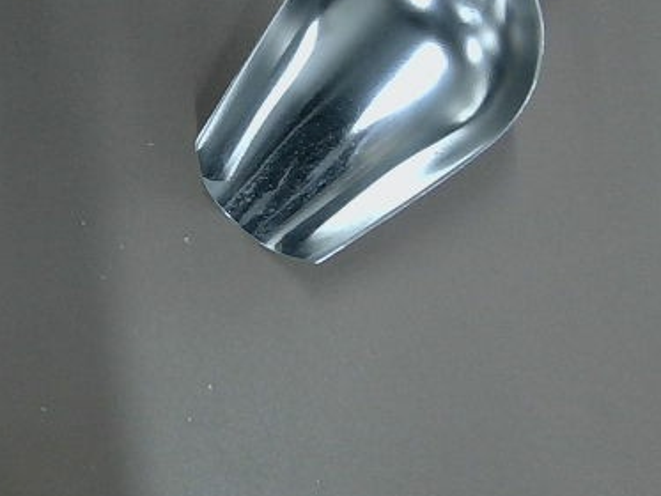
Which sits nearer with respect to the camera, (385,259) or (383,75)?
(383,75)

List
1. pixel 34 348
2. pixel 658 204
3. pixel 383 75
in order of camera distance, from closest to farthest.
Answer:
pixel 383 75 < pixel 34 348 < pixel 658 204

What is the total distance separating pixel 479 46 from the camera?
0.319m

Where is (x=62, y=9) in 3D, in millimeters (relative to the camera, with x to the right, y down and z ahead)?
(-111, -99, 328)

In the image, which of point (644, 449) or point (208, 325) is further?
point (644, 449)

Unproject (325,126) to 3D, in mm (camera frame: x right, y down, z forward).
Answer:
(-2, -48, 322)

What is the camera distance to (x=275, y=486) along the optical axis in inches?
14.11

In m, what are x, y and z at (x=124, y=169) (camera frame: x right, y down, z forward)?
(-0.086, -0.033, 0.338)

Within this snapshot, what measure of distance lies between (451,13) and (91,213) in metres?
0.168

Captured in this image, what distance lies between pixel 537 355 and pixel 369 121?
128 millimetres

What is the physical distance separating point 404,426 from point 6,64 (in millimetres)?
228

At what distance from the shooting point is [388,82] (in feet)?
1.052

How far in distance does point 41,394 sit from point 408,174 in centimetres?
17.8

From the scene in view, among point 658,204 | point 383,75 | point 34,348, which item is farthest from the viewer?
point 658,204

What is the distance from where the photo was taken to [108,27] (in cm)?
33.1

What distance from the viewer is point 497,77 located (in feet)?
1.041

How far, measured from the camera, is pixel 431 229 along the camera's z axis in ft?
1.166

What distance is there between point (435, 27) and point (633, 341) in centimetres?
16.3

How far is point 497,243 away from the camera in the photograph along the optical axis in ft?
1.178

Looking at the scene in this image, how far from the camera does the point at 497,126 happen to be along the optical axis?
317mm

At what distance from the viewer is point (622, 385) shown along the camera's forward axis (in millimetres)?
371

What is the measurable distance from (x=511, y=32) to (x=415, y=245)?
97 mm

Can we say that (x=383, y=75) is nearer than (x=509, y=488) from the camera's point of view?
Yes
